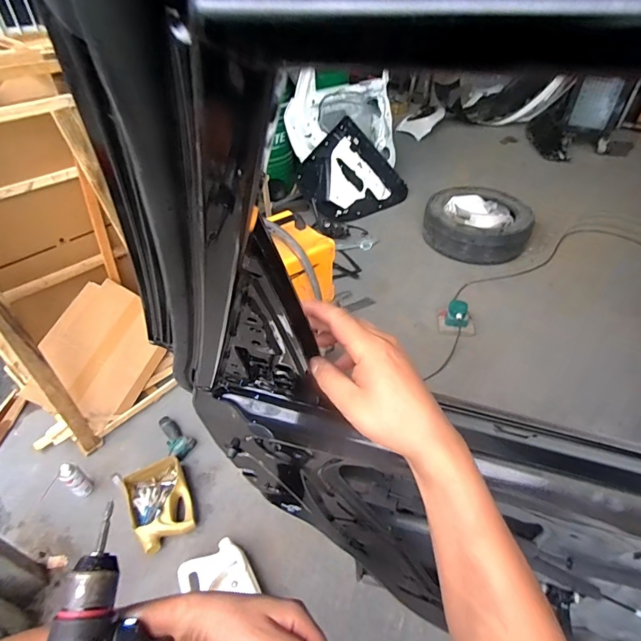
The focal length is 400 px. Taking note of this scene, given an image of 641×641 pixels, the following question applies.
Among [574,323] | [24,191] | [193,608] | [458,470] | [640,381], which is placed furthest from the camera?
[574,323]

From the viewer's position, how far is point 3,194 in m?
1.433

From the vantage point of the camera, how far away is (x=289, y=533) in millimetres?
1444

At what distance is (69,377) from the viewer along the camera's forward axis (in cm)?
170.7

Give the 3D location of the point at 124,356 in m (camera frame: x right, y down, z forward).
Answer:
(-0.891, 0.165, 1.820)

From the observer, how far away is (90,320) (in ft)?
5.778

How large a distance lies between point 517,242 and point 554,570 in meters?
2.367

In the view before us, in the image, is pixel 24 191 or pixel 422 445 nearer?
pixel 422 445

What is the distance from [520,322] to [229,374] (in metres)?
2.165

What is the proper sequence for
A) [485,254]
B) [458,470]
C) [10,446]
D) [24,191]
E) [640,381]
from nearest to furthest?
[458,470]
[24,191]
[10,446]
[640,381]
[485,254]

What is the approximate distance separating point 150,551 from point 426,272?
209.4 centimetres

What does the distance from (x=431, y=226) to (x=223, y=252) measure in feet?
8.840

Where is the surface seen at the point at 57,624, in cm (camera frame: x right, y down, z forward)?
(-20.6, 23.8, 31.4)

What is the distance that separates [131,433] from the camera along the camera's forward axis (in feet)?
5.732

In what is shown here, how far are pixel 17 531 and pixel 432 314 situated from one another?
6.924 feet

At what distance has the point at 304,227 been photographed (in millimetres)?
1358

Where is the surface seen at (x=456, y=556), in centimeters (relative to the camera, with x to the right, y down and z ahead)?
(9.6, 16.7, 28.3)

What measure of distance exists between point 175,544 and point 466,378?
4.492 feet

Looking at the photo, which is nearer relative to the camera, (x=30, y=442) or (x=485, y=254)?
(x=30, y=442)

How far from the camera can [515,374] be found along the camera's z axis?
1943 mm

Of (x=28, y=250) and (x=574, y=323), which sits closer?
(x=28, y=250)

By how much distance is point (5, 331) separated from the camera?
124.5cm

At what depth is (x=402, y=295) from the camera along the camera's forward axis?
2467 millimetres
